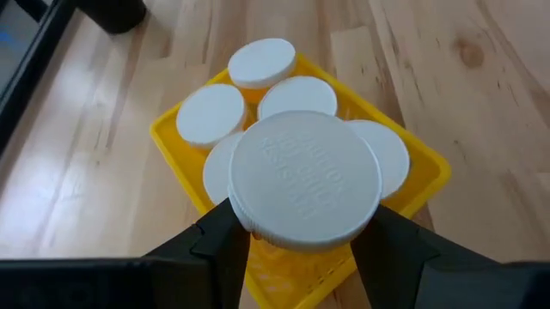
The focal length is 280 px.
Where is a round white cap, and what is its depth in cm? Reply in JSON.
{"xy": [212, 111], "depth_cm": 17.0}
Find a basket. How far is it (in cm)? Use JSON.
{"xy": [293, 278], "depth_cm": 12.8}
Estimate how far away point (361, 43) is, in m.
0.264
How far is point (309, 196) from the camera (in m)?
0.078
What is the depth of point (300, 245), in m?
0.073
